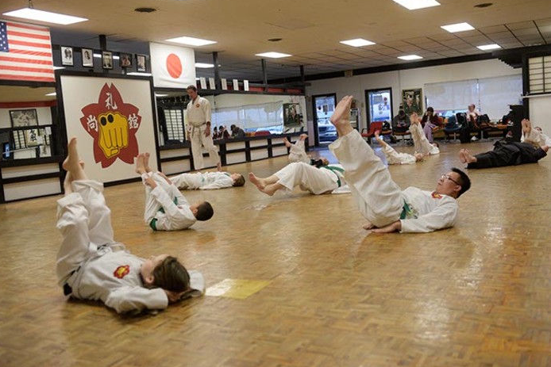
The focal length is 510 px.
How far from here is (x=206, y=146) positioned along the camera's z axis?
1053 centimetres

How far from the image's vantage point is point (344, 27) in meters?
10.9

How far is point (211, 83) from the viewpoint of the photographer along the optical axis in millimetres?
12884

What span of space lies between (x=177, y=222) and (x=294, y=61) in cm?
1230

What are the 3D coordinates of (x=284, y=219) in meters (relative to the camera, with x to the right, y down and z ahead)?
(0.09, 0.33, 4.78)

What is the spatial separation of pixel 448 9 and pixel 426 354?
9488 millimetres

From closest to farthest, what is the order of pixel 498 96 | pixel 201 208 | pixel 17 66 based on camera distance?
pixel 201 208 < pixel 17 66 < pixel 498 96

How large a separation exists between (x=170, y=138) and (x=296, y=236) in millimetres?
10243

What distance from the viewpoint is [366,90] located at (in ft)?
65.9

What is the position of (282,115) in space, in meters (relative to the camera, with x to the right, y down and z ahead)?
(0.23, -2.28, 17.14)

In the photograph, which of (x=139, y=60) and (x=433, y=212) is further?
(x=139, y=60)

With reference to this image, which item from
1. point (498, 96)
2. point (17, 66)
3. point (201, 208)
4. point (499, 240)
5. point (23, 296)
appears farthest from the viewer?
point (498, 96)

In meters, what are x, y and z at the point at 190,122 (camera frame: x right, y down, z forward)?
(-1.71, -1.23, 10.38)

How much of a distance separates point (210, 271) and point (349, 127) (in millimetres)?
1390

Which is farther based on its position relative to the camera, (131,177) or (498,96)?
(498,96)

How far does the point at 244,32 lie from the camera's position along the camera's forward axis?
34.9ft

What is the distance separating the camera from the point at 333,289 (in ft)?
8.57

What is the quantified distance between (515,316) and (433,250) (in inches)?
45.7

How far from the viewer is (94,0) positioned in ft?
24.0

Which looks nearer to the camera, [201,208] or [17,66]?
[201,208]

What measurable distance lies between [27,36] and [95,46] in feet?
9.40

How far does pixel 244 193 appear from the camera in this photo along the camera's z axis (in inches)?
271

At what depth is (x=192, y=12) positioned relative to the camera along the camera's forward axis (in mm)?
8482
